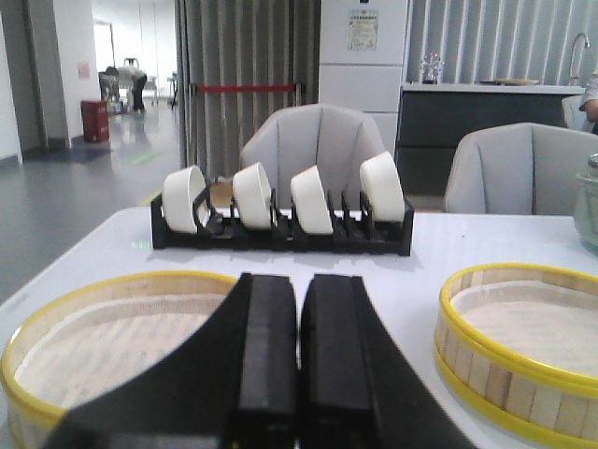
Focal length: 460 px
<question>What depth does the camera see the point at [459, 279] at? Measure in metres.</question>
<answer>0.50 m</answer>
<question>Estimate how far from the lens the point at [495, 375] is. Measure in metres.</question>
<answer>0.38 m</answer>
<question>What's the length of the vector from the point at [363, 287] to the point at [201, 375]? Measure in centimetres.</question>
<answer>5 cm</answer>
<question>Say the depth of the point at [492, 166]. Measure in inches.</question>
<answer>43 in</answer>
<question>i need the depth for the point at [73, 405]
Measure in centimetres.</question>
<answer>35 cm</answer>
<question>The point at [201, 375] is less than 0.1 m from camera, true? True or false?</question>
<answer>True</answer>
